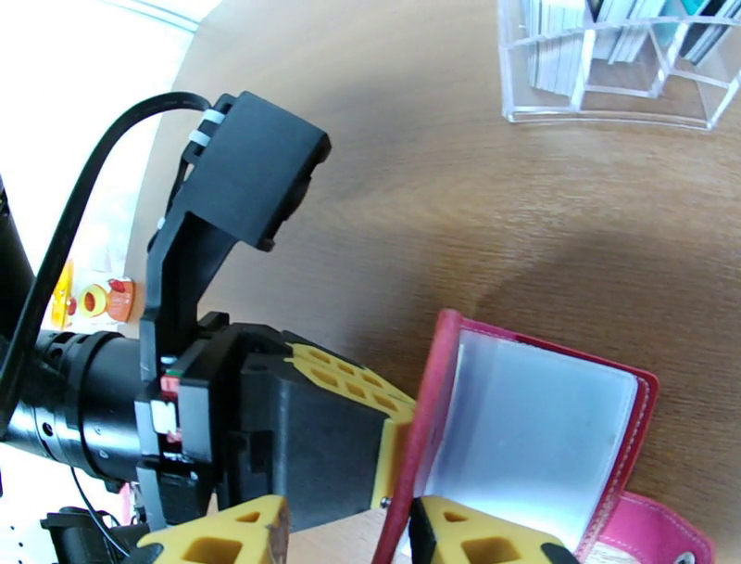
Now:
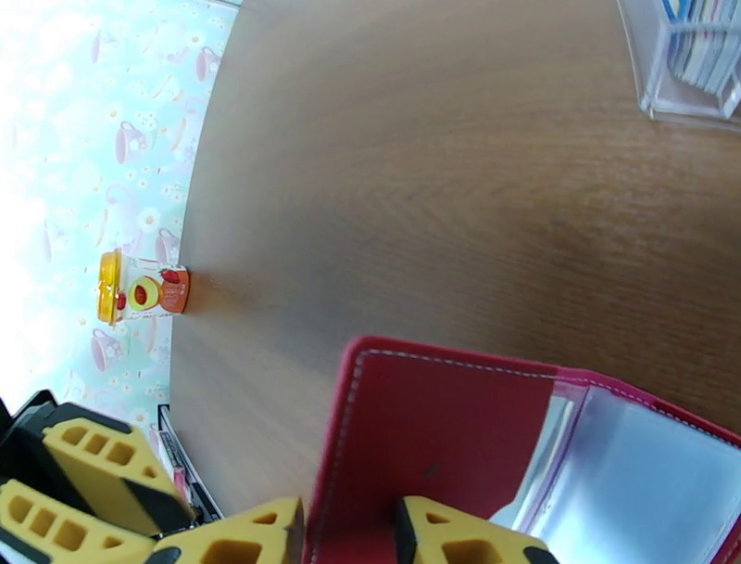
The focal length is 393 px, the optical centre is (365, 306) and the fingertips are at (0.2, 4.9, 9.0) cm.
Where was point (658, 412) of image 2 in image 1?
[525, 345]
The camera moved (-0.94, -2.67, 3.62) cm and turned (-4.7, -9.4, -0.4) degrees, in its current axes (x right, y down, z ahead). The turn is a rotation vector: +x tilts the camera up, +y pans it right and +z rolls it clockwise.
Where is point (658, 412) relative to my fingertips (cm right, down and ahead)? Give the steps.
Match in image 1: (525, 345)
Lens distortion: too large to triangulate
Estimated depth ~ 8.6 cm
Right of the camera ~ 8.6 cm
Down from the camera ~ 3.1 cm
Offset = (right, down, depth) - fingertips = (8.6, 3.1, 8.6) - (0.2, 4.9, 9.0) = (8.4, -1.8, -0.4) cm
Would the fingertips close on that exact spot? no
